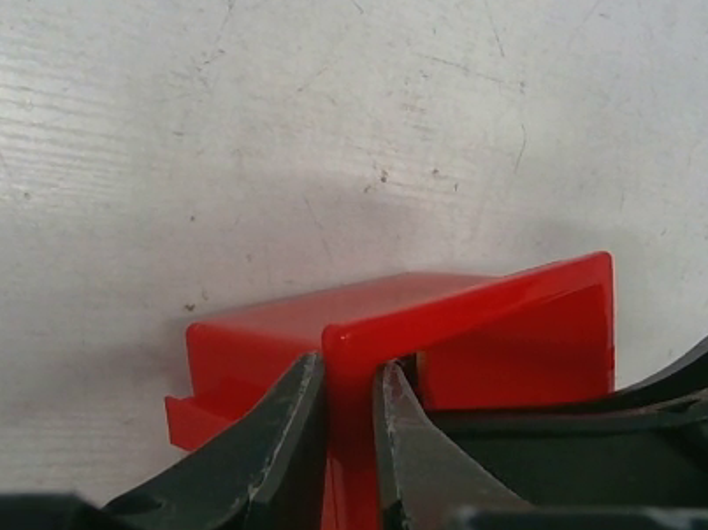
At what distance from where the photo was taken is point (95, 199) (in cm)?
20.9

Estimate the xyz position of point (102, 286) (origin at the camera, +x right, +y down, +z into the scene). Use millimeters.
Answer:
(-76, 7, 211)

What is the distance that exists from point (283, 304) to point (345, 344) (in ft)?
0.313

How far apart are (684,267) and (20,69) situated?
12.26 inches

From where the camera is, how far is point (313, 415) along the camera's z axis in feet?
0.383

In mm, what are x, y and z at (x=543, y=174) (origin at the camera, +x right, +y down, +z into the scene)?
(82, -39, 297)

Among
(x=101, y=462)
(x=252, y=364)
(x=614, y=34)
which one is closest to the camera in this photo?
(x=252, y=364)

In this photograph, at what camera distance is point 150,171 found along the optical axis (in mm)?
216

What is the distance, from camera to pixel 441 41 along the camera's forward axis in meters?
0.266

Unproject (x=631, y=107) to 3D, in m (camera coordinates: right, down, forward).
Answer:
(0.130, -0.073, 0.322)

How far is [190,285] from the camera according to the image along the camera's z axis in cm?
22.5

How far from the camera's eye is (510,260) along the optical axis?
0.957ft

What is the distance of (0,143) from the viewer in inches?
7.68

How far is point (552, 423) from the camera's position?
152 millimetres

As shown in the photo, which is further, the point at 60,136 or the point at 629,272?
the point at 629,272

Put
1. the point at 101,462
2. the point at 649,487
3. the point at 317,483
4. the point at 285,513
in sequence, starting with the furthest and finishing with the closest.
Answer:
the point at 101,462 > the point at 649,487 > the point at 317,483 > the point at 285,513

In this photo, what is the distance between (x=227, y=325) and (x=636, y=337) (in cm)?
22.2

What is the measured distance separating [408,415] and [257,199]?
14.0 cm

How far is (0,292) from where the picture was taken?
0.197m

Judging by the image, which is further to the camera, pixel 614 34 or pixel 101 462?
pixel 614 34

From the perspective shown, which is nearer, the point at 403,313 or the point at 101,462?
the point at 403,313

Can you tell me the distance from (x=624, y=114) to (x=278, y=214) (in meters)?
0.179

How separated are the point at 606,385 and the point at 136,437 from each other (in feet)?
0.504
